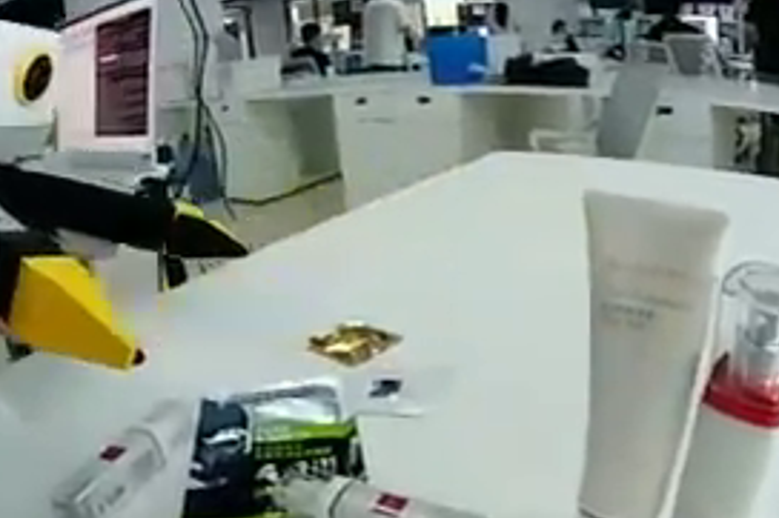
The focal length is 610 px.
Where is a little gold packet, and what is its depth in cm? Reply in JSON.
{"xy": [350, 344], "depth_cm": 54.0}
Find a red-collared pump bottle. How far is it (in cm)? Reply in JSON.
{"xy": [737, 413], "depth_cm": 18.3}
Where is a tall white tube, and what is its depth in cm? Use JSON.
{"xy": [645, 370], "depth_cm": 22.3}
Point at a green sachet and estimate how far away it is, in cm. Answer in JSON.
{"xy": [273, 450], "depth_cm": 40.1}
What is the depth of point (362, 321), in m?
0.581
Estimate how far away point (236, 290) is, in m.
0.700
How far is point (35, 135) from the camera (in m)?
0.265
